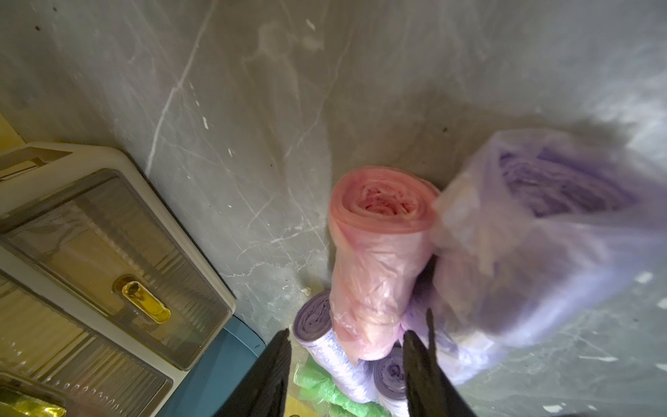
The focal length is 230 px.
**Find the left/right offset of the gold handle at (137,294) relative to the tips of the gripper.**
6.6 in left

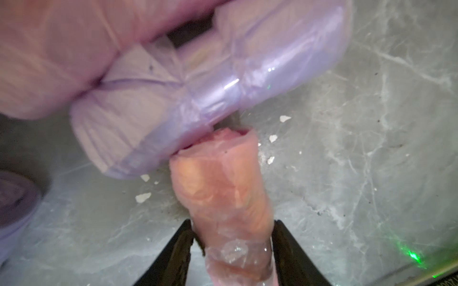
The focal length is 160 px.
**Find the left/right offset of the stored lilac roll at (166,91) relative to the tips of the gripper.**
0.9 in left

